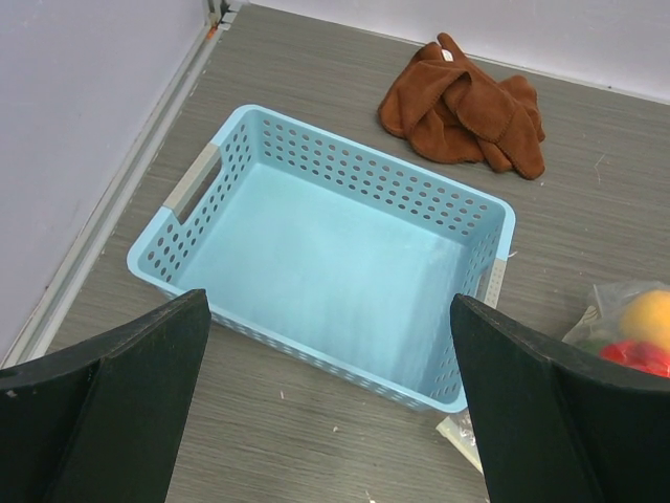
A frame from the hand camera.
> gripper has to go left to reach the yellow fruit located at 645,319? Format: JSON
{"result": false}
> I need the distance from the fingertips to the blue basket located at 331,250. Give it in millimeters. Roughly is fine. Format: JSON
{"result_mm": 293}
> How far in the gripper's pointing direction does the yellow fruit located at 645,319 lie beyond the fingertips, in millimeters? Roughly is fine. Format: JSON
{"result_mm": 96}
